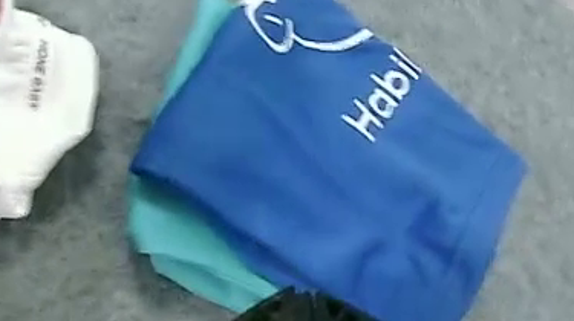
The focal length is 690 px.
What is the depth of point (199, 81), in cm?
31.1
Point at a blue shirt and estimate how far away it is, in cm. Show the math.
Location: (325, 181)
Endpoints: (201, 58), (483, 279)
Apparent size = √((483 - 201)² + (279 - 58)²) = 358 px
Real size ≈ 17.5 cm
Distance = focal length × real size / apparent size = 690 × 17.5 / 358 = 33.7 cm
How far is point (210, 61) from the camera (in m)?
0.318
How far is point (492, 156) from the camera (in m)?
0.388
